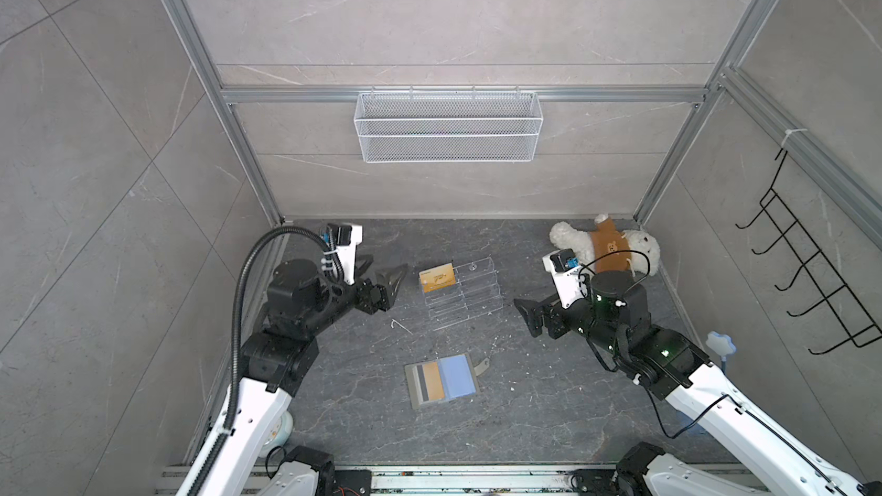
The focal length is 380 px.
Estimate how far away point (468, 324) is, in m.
0.995
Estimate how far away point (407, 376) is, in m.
0.892
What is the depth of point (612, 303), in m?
0.527
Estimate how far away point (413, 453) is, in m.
0.797
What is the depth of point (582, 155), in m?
1.081
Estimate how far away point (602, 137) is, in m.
1.052
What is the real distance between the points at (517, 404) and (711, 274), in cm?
60.5
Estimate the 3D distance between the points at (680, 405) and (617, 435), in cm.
40.0
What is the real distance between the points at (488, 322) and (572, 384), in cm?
24.6
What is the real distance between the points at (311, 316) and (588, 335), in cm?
42.8
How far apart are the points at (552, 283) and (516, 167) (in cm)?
58.8
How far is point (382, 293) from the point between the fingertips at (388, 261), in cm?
9.9
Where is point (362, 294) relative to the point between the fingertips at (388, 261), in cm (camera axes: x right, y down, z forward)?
-2.8, 4.8, -9.1
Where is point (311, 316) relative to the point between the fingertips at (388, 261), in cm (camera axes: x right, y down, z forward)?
-8.9, 7.3, -14.3
